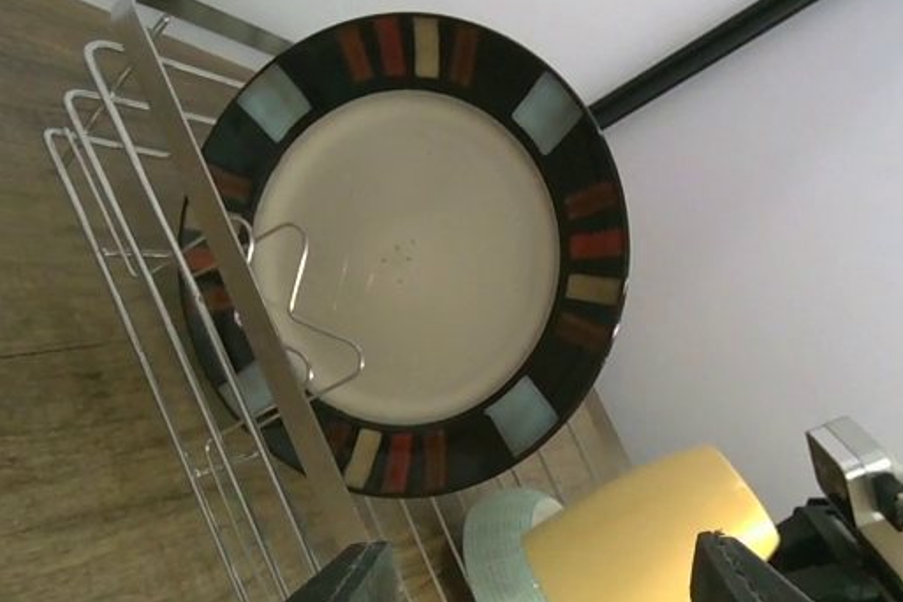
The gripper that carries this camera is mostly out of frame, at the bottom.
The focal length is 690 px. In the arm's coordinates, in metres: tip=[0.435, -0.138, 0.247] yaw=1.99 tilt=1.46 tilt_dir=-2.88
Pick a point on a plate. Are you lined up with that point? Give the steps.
Plate: pixel (418, 175)
Where the gripper would land, going straight down: below the picture
Error right in the picture ~ 0.006 m
Error up in the picture ~ 0.254 m
Picture right, in the arm's axes = (cos(yaw), sin(yaw)) = (cos(1.99), sin(1.99)) = (-0.407, 0.913)
Picture up, in the arm's axes = (-sin(yaw), cos(yaw)) = (-0.913, -0.407)
Move = error right * picture right + error up * picture up = 0.006 * (-0.407, 0.913) + 0.254 * (-0.913, -0.407) = (-0.234, -0.098) m
New position = tip + move = (0.435, -0.138) + (-0.234, -0.098) = (0.201, -0.236) m
Length of the move = sqrt((-0.234)**2 + (-0.098)**2) = 0.254 m
Lined up (within 0.02 m)? 0.254 >= 0.02, so no
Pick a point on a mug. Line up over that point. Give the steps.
Mug: pixel (609, 560)
Where the gripper would land, going straight down: below the picture
Error right in the picture ~ 0.161 m
Error up in the picture ~ 0.130 m
Picture right, in the arm's axes = (cos(yaw), sin(yaw)) = (cos(1.99), sin(1.99)) = (-0.407, 0.913)
Picture up, in the arm's axes = (-sin(yaw), cos(yaw)) = (-0.913, -0.407)
Move = error right * picture right + error up * picture up = 0.161 * (-0.407, 0.913) + 0.130 * (-0.913, -0.407) = (-0.184, 0.094) m
New position = tip + move = (0.435, -0.138) + (-0.184, 0.094) = (0.251, -0.044) m
Length of the move = sqrt((-0.184)**2 + 0.094**2) = 0.207 m
Lined up before the move (within 0.02 m)? 0.207 >= 0.02, so no
